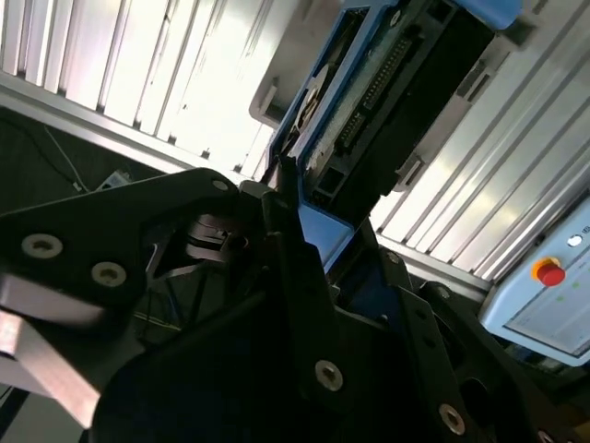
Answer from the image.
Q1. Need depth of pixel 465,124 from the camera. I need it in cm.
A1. 41.2 centimeters

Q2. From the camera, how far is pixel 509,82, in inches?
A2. 15.4 inches

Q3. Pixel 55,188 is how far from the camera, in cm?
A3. 132.4 centimeters

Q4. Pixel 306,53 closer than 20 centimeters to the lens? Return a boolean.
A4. False

